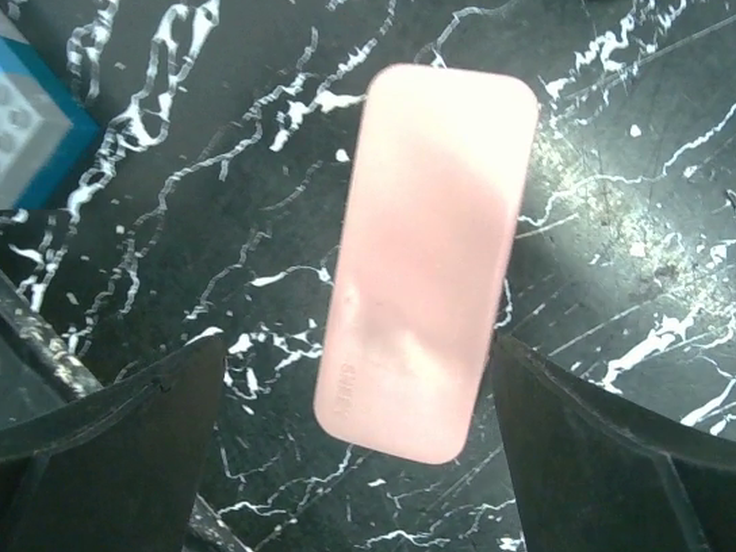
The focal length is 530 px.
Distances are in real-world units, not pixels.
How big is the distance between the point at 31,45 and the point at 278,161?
16.1 cm

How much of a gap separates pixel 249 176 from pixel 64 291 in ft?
0.452

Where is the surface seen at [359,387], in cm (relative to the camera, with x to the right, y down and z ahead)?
(-0.4, 4.9, 23.1)

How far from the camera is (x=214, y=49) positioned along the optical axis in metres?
0.260

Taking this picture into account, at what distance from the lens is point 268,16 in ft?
0.824

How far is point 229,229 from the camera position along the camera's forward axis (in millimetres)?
272

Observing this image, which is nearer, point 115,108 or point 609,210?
point 609,210

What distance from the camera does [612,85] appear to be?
0.218 m

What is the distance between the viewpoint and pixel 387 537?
272 mm

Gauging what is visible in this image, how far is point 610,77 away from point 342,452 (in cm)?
21.3

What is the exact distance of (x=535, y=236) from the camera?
0.234 meters

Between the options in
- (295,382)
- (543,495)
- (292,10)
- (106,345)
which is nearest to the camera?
(543,495)

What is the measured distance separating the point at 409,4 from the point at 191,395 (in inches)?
7.67

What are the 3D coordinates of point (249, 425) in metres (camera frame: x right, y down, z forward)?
(-0.064, 0.081, 0.284)

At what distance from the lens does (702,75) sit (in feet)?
0.687

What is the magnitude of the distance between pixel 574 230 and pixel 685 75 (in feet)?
0.240

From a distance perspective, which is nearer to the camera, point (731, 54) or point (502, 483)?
point (731, 54)

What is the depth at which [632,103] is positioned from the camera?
21.7 centimetres

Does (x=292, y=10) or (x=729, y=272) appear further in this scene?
(x=292, y=10)

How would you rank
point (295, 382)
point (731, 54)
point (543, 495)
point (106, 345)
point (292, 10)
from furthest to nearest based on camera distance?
point (106, 345) → point (295, 382) → point (292, 10) → point (731, 54) → point (543, 495)

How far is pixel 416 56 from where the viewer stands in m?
0.236

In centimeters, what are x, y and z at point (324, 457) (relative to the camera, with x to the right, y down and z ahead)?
(-2.3, 9.5, 27.5)

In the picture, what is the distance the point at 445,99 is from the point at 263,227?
0.367 ft
